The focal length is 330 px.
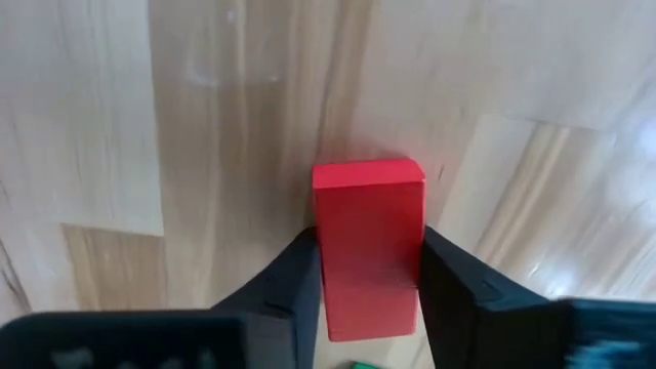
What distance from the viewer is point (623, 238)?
0.374ft

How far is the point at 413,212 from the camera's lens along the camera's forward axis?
0.288ft

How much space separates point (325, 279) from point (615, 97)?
94 mm

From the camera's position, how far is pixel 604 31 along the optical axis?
0.08 metres

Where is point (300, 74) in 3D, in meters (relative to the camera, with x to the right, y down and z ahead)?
(-0.008, -0.028, 0.082)

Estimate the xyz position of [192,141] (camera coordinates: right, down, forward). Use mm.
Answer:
(-38, -12, 89)

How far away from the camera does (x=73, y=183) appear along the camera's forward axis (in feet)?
0.31

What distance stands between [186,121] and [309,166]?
0.114 feet

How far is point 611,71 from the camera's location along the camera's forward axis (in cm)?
8.6

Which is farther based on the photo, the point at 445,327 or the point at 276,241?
the point at 276,241

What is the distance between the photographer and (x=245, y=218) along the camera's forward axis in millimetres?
102

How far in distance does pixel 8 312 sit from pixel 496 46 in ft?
0.58

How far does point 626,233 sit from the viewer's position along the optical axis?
113 mm

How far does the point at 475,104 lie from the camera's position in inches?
3.47

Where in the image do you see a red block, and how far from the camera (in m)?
[369, 246], 0.092 m

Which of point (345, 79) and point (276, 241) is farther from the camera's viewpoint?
point (276, 241)

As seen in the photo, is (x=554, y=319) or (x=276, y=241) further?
(x=276, y=241)

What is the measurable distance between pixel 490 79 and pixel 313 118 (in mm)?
47
